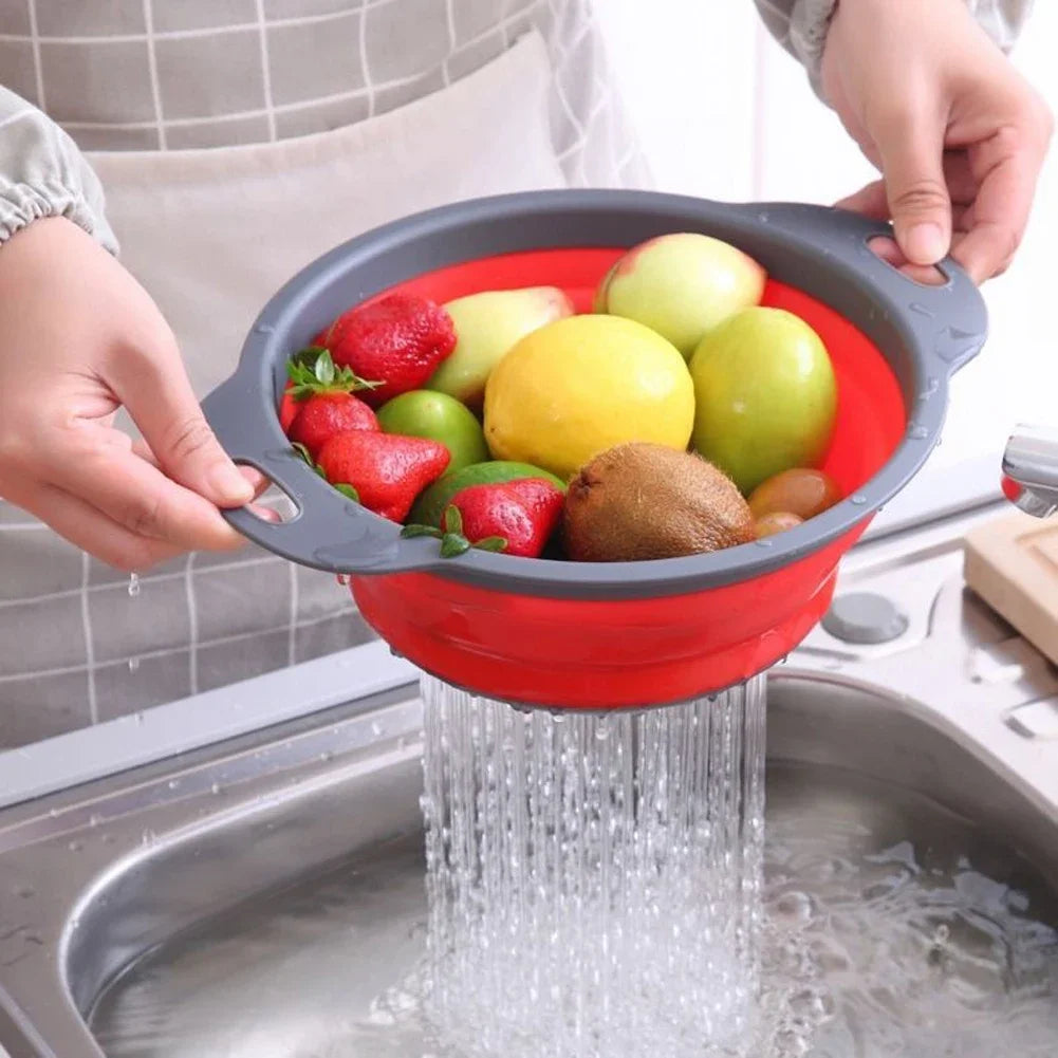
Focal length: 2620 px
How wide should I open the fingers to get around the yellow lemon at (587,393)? Something like 0.051 m.
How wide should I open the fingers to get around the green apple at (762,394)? Something like 0.053 m.
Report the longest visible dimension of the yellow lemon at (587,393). It measures roughly 0.077 m.
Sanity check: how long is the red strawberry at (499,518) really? It measures roughly 0.055 m.
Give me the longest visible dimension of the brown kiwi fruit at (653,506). 0.062 m.
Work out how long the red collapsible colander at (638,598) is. I'd put the red collapsible colander at (638,598) at 0.267 m.
